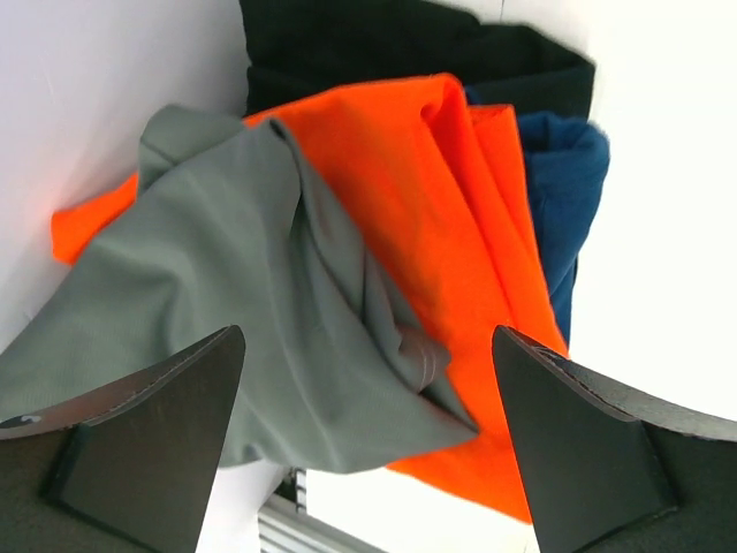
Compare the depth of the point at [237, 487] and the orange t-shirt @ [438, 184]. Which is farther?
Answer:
The point at [237, 487]
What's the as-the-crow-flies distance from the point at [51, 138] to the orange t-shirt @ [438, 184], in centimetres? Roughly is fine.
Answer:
19 centimetres
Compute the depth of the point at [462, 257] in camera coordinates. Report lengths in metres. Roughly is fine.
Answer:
0.18 metres
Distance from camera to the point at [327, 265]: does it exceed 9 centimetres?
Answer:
Yes
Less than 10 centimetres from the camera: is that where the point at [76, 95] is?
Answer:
No
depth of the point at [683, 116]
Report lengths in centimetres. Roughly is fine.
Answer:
21 centimetres
